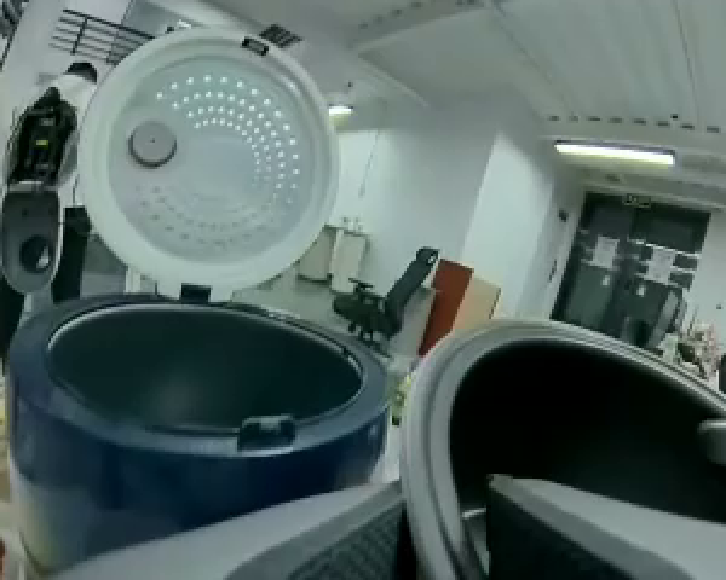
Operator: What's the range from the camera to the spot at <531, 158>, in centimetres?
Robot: 366.8
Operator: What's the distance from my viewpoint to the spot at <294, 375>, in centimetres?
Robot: 33.9
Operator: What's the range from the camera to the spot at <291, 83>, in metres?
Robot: 0.383
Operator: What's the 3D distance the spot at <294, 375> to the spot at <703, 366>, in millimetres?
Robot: 2887
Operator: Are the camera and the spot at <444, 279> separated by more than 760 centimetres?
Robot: No.
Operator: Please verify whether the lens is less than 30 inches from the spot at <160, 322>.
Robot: Yes.
